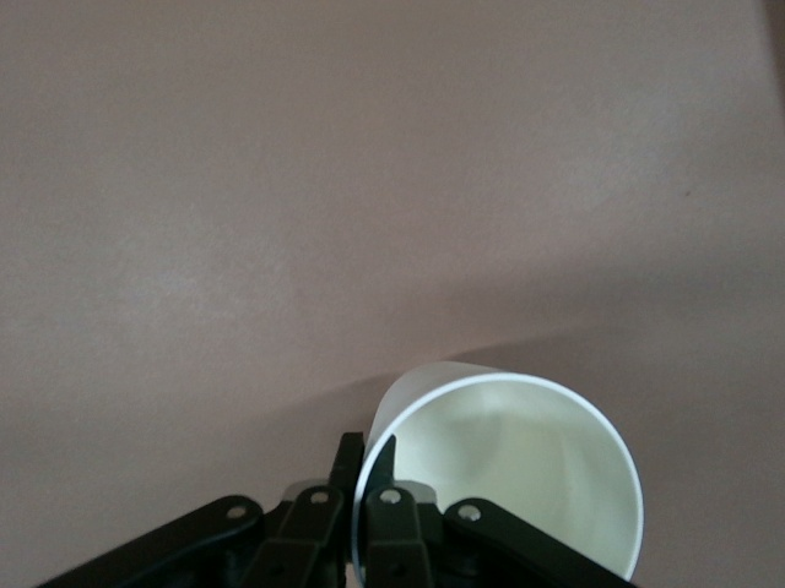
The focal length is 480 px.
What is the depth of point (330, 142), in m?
0.234
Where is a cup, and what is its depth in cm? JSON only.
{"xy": [513, 440], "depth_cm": 19.6}
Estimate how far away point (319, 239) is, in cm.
23.4
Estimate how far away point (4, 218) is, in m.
0.233
